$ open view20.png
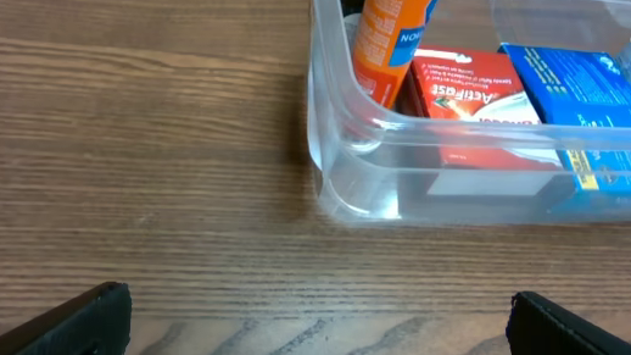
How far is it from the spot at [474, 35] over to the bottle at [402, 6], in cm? 11.9 cm
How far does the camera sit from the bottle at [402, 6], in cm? 15.6 cm
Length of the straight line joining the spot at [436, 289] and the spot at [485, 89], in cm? 11.6 cm
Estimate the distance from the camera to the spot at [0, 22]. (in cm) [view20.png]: 23.8 cm
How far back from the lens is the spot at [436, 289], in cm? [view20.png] 19.8 cm
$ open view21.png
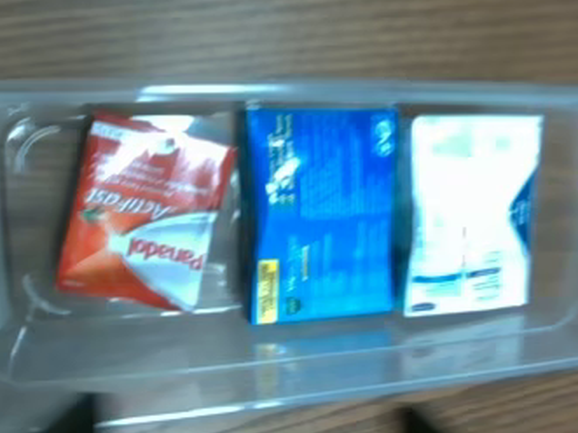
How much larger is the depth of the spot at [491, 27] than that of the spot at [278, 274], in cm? 5.8 cm
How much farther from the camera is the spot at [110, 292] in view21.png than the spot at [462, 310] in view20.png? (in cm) 7.5 cm
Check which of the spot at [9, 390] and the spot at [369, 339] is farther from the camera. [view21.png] the spot at [369, 339]
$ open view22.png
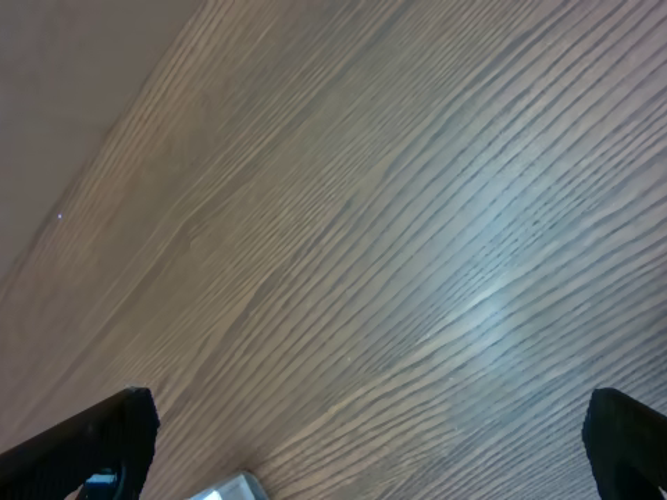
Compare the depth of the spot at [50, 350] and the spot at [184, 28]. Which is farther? the spot at [50, 350]
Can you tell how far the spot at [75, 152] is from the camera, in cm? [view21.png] 28.8 cm
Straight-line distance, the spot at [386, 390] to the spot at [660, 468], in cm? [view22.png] 28.3 cm
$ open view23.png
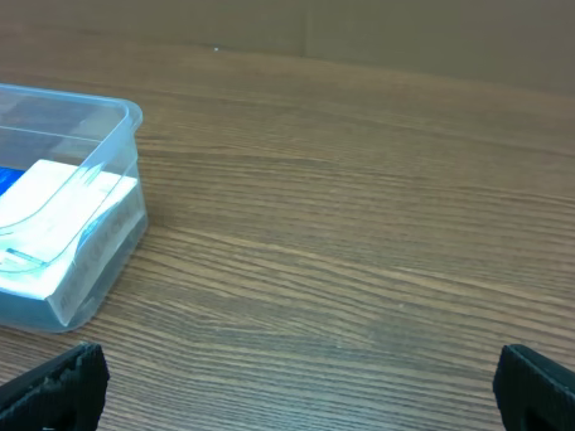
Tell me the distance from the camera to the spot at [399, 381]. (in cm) 24.1 cm
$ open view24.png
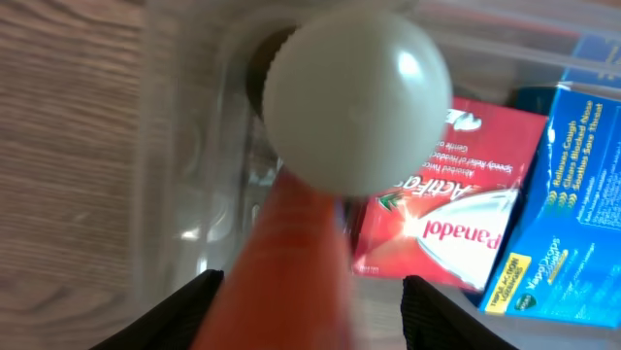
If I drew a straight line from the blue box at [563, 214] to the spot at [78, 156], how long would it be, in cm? 23.9 cm
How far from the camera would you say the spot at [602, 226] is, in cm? 14.5 cm
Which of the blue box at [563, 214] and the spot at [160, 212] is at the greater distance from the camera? the spot at [160, 212]
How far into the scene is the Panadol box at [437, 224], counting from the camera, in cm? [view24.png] 14.4 cm
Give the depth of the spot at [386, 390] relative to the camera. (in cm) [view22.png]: 34.0 cm
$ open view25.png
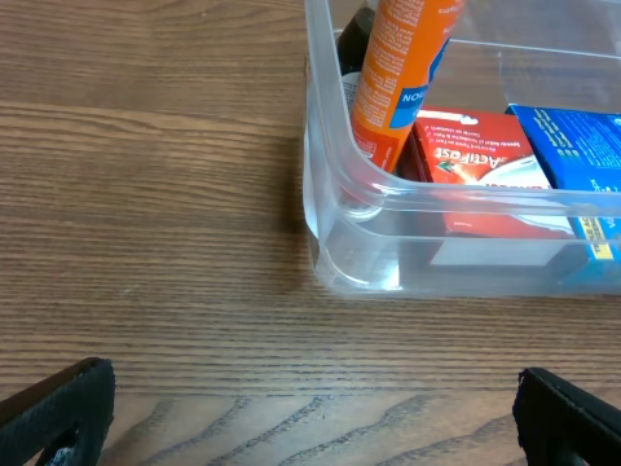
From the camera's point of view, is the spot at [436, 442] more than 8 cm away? yes
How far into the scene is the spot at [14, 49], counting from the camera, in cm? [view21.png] 27.3 cm
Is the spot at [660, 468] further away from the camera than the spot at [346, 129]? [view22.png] no
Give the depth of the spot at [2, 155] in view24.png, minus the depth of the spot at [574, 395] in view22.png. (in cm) -11.6 cm
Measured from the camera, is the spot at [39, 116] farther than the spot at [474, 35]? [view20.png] no
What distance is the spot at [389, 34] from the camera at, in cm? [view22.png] 34.0 cm
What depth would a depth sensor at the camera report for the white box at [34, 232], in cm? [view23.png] 21.4 cm
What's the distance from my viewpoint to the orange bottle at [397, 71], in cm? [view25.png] 16.2 cm
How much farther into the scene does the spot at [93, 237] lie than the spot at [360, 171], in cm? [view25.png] 7.9 cm
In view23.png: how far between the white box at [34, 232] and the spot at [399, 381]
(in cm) 21.9 cm
